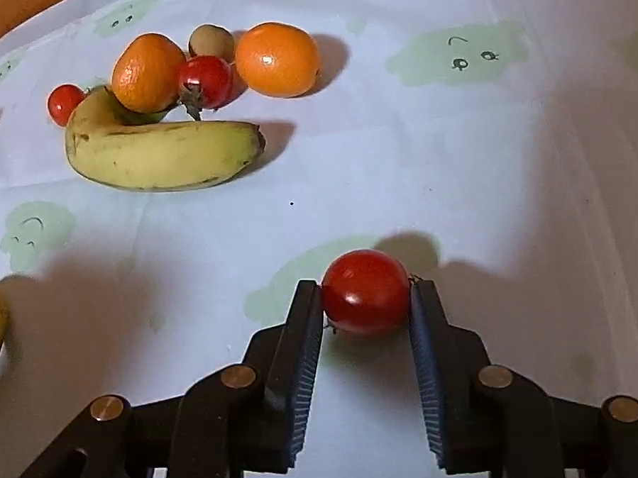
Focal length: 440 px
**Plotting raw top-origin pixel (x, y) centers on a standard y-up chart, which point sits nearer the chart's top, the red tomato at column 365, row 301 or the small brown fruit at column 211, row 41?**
the red tomato

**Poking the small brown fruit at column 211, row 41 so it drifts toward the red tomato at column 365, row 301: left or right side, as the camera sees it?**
left

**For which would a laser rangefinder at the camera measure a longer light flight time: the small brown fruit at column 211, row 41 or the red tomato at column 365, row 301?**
the small brown fruit

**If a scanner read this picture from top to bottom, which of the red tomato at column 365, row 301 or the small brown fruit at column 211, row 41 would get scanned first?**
the small brown fruit

